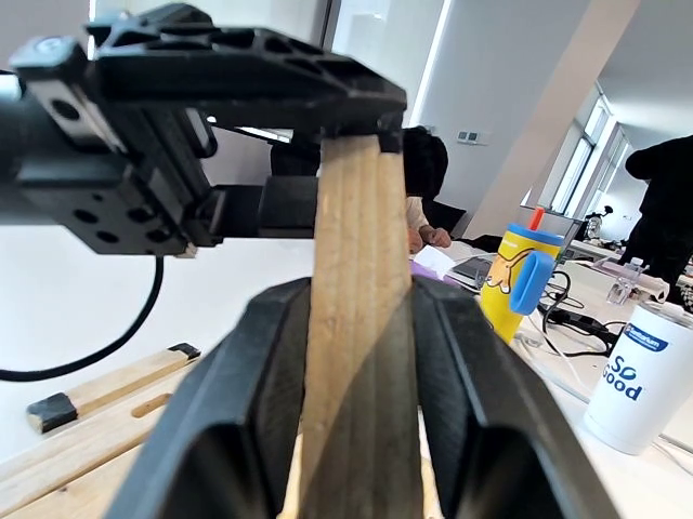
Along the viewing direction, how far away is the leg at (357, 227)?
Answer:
4.0 in.
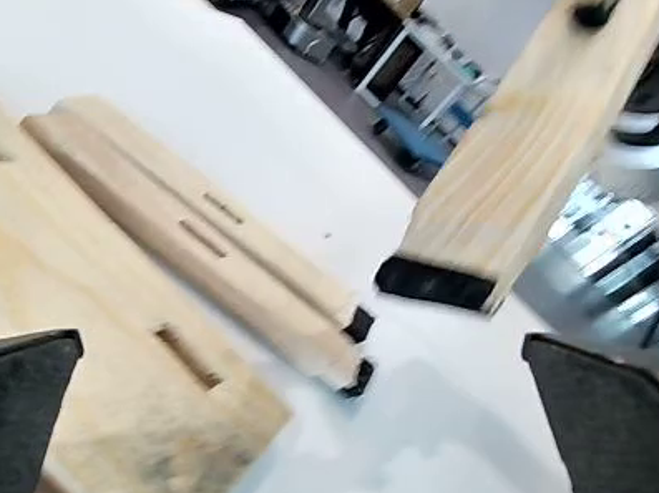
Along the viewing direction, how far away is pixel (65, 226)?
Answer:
8.7 in.
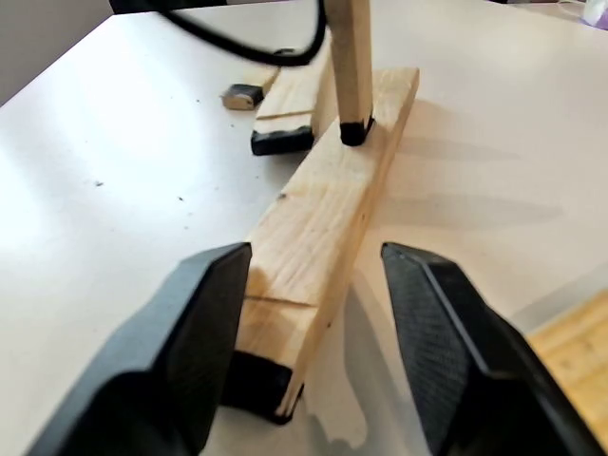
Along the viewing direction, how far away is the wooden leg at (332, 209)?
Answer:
4.8 in.
